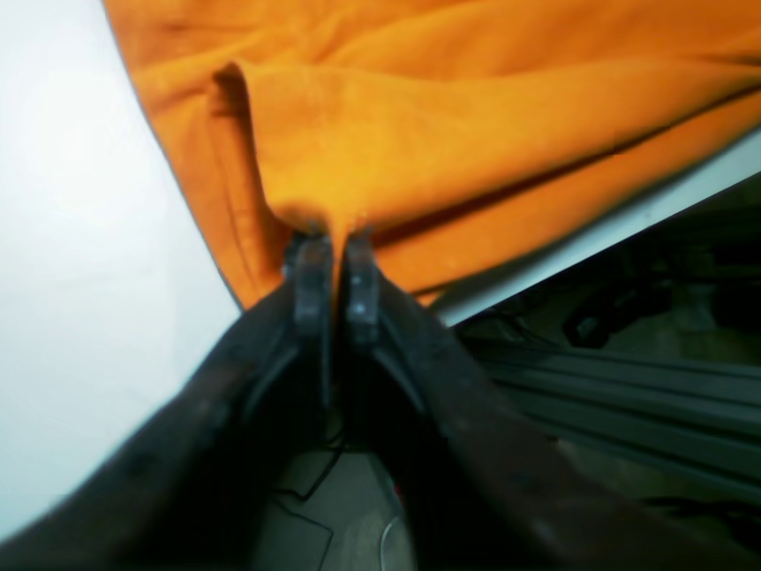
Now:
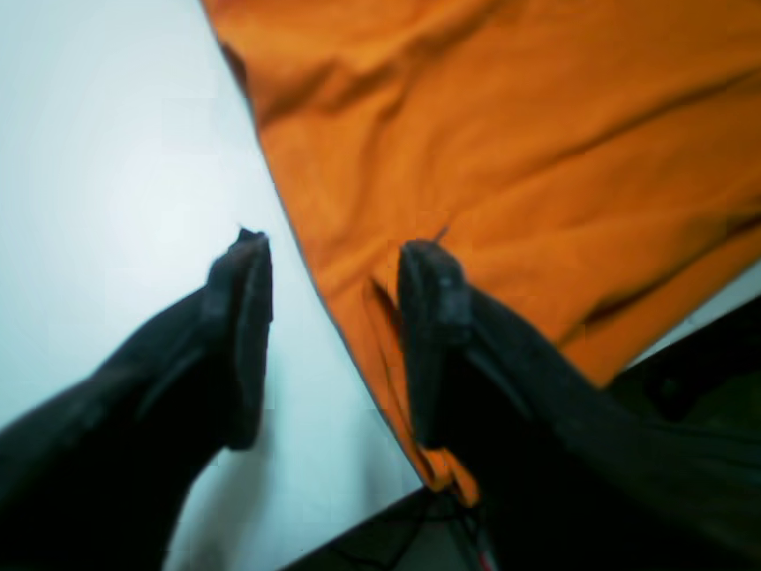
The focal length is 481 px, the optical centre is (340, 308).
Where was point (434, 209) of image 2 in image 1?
[326, 16]
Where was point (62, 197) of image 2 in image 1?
out of view
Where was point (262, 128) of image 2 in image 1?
out of view
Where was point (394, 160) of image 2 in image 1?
out of view
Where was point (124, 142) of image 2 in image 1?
out of view
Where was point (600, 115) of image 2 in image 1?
out of view
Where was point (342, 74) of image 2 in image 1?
out of view
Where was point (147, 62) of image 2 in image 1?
out of view
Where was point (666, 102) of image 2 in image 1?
out of view
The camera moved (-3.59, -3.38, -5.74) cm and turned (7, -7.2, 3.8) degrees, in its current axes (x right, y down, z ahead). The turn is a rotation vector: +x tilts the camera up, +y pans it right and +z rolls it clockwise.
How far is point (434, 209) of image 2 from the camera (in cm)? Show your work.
Match in image 1: (326, 16)
Lens distortion: small
Corrected for the turn = (326, 16) rotated by (-7, 7.2, -3.8) degrees = (369, 90)
Shift in y = 90 - 209 = -119 px
Pixels from centre = 90 - 308 = -218 px
Depth = (focal length · move down - pixels from centre · move ahead) / shift = (481 · (-3.38) - (-218) · (-5.74)) / (-119) = (-1625.78 - 1251.32) / (-119) = -2877.1 / (-119) = 24.2 cm
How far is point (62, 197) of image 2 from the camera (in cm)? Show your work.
Match in image 1: out of view, so can't triangulate
Estimated depth ≈ 19.9 cm
